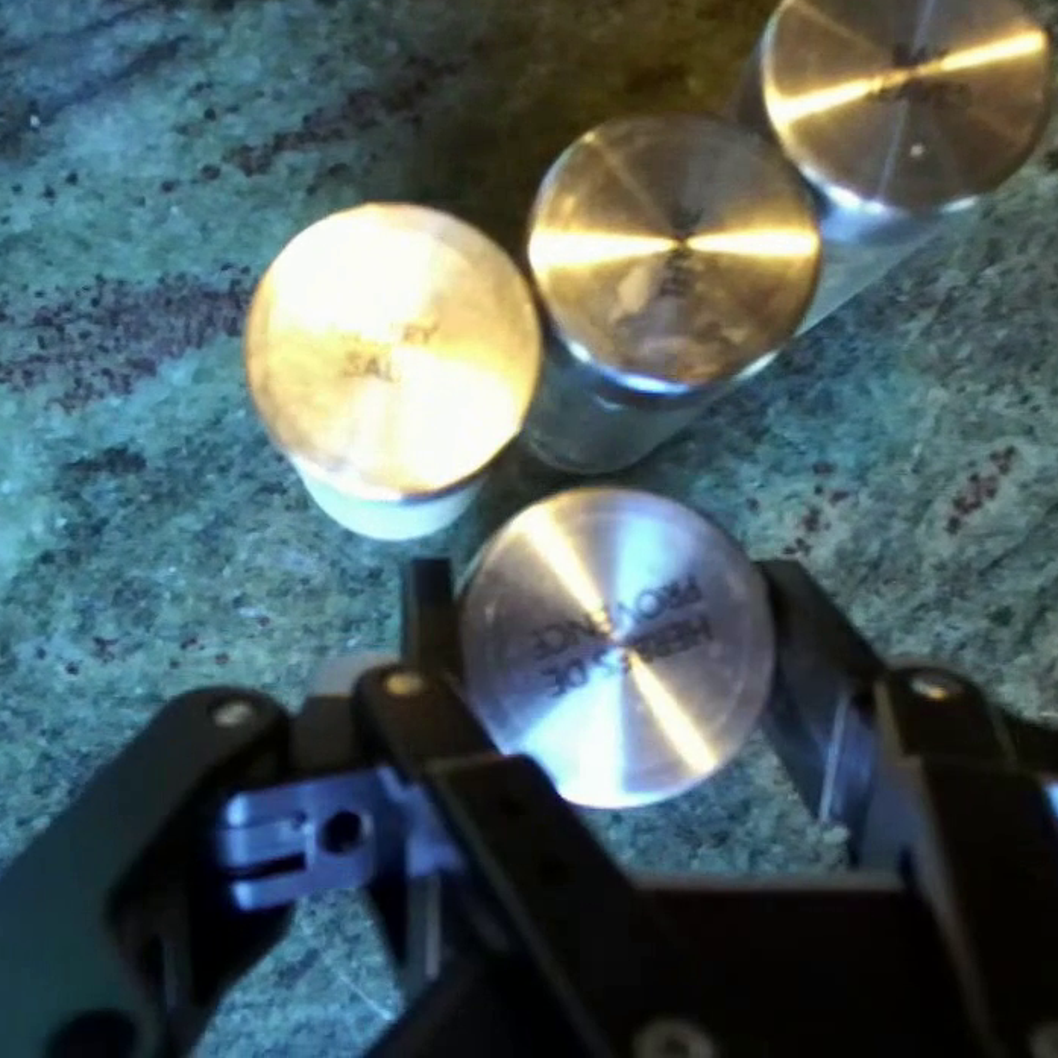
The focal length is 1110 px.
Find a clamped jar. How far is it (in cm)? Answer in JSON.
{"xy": [617, 654], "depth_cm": 14.1}
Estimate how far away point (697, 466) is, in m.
0.253
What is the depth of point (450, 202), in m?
0.259
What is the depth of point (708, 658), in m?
0.141
